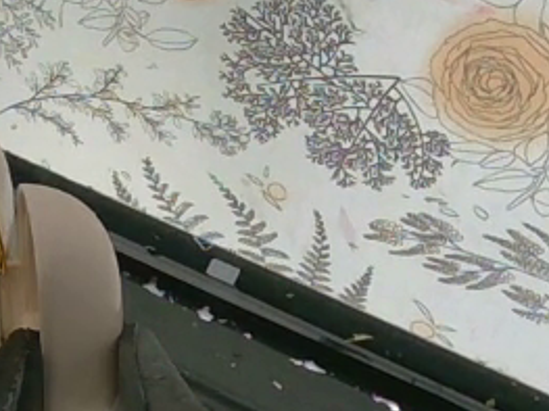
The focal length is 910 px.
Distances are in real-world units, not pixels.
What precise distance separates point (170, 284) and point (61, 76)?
0.347 feet

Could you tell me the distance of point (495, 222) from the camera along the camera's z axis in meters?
0.310

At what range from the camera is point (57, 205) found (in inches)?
5.76

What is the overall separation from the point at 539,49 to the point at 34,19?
0.182m

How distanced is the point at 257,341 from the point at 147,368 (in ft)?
0.907

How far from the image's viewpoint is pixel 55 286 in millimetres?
141

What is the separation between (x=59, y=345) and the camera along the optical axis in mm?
141

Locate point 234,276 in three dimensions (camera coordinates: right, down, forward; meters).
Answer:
(-0.018, 0.030, 0.386)

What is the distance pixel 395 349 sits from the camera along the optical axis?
0.366 metres

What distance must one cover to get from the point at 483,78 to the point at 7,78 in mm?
192

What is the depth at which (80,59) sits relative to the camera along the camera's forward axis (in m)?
0.346

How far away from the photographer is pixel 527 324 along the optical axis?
1.073ft

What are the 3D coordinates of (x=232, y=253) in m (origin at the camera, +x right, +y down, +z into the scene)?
(-0.019, 0.020, 0.374)

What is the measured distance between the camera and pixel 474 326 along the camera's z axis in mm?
337

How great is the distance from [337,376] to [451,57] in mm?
150

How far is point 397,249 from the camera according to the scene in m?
0.333

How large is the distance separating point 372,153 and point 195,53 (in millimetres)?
71

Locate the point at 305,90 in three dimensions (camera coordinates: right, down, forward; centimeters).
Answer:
(0.9, -3.8, 31.2)
